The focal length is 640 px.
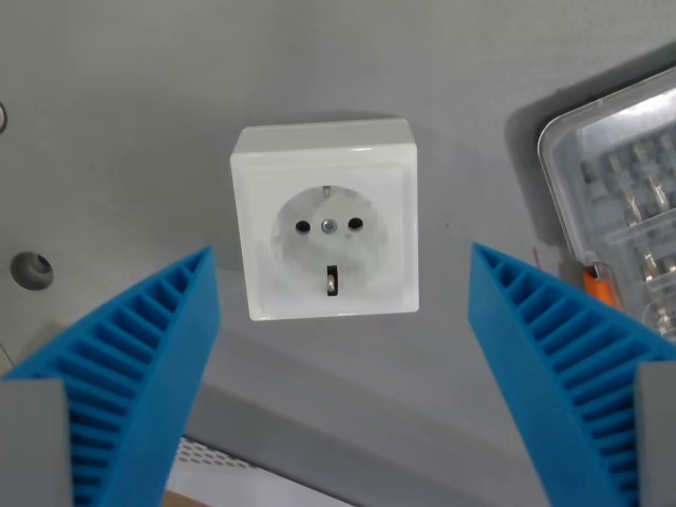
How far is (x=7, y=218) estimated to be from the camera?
26.3cm

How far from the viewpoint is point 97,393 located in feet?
0.326

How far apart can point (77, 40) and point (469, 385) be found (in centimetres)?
21.5

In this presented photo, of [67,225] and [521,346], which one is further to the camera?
[67,225]

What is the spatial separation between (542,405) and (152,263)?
196 millimetres

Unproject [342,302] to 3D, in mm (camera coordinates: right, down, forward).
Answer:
(0, 15, 222)

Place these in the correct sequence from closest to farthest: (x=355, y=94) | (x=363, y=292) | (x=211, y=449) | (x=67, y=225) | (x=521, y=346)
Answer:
(x=521, y=346) → (x=363, y=292) → (x=355, y=94) → (x=67, y=225) → (x=211, y=449)

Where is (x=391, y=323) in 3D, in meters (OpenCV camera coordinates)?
(0.022, 0.028, 0.280)

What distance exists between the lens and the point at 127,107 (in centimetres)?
24.5

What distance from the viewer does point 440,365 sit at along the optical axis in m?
0.288

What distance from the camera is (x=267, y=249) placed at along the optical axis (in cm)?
21.5

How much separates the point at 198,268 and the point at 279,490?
0.637ft

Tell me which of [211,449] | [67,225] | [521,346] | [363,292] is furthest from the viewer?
[211,449]

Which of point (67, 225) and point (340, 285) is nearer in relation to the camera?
point (340, 285)

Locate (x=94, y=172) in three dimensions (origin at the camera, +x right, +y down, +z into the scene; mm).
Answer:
(-98, -35, 255)

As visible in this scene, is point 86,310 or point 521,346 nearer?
point 521,346

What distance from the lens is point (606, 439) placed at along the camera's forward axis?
95mm

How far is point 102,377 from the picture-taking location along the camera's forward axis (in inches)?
4.07

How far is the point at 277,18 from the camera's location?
232 millimetres

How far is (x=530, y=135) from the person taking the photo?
0.815 ft

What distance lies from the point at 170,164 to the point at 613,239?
0.574ft

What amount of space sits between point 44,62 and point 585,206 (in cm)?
21.0

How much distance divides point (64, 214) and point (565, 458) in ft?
0.731
